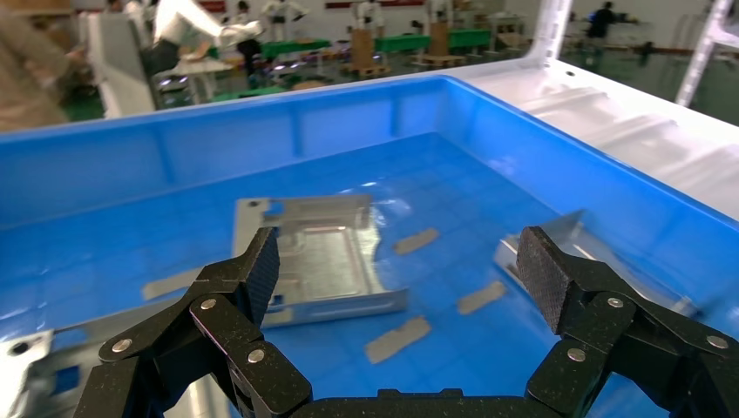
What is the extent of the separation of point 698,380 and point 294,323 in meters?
0.21

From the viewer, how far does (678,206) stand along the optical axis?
0.925ft

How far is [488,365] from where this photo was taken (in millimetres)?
237

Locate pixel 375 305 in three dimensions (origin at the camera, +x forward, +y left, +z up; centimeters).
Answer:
(25.8, -0.3, -6.2)

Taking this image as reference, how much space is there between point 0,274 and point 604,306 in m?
0.36

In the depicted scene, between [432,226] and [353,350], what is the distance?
0.478 ft

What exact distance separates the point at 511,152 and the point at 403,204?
0.14 m

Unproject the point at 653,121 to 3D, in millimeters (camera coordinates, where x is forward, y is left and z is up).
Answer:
(563, -423, 138)

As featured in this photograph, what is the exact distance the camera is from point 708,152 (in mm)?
495

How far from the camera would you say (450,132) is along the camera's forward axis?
0.48 m

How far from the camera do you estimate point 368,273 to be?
29.1cm

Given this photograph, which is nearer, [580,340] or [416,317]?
[580,340]

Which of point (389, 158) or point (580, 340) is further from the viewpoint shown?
point (389, 158)

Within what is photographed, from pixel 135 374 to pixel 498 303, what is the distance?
0.800 feet

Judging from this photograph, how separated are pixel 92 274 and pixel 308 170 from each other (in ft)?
0.68

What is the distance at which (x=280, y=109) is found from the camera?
0.37 m

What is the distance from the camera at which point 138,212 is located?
1.069 ft

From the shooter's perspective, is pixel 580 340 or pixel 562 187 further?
pixel 562 187

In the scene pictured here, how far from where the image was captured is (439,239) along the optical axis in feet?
1.08

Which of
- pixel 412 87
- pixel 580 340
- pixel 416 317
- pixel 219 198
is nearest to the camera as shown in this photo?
pixel 580 340

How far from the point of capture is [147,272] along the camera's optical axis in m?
0.28

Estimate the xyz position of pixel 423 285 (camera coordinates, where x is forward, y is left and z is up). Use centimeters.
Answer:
(28.7, -4.0, -5.4)

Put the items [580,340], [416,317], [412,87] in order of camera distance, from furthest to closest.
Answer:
[412,87], [416,317], [580,340]
